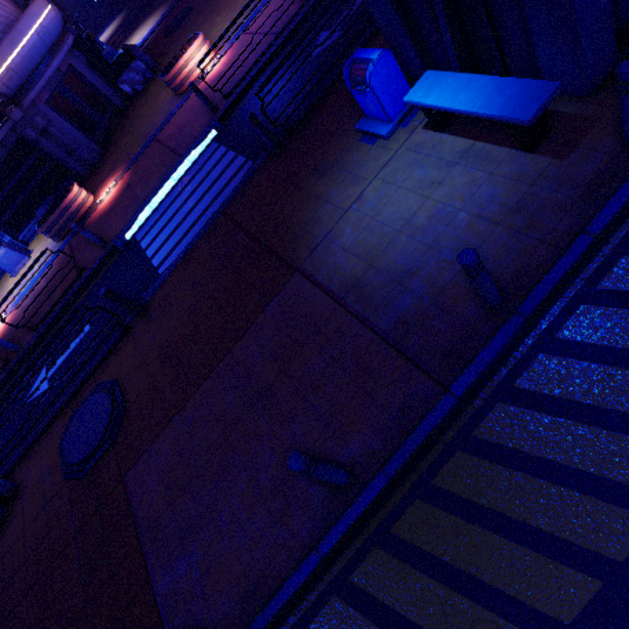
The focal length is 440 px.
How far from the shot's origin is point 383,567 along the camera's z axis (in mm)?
4892

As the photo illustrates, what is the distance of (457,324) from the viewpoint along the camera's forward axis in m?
5.57

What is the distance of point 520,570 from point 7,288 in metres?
21.0

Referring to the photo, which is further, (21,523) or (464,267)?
(21,523)

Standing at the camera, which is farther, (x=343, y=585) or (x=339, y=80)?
(x=339, y=80)

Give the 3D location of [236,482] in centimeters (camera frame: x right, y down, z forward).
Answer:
(-115, 250, 654)

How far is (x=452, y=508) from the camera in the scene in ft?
15.6

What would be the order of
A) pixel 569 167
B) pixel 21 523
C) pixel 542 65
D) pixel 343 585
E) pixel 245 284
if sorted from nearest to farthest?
1. pixel 343 585
2. pixel 569 167
3. pixel 542 65
4. pixel 245 284
5. pixel 21 523

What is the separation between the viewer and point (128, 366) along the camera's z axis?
32.9ft

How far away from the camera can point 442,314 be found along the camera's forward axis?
5.78m

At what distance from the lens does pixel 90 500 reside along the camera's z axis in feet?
27.9

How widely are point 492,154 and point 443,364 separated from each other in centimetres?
342

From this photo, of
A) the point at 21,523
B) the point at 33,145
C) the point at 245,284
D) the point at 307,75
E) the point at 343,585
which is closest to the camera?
the point at 343,585

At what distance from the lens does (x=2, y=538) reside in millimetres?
9735

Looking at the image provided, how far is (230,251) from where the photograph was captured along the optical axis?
9.77m

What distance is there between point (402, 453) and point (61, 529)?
7.24 m

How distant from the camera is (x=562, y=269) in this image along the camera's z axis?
16.7 ft

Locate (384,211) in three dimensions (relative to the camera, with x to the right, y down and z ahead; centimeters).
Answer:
(120, -173, 742)

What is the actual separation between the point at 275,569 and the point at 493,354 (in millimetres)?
3781

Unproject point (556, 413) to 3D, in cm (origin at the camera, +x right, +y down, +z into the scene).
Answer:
(260, 107, 456)

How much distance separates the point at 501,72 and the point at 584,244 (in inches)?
140

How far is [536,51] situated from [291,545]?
739 cm

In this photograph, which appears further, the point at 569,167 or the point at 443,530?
the point at 569,167
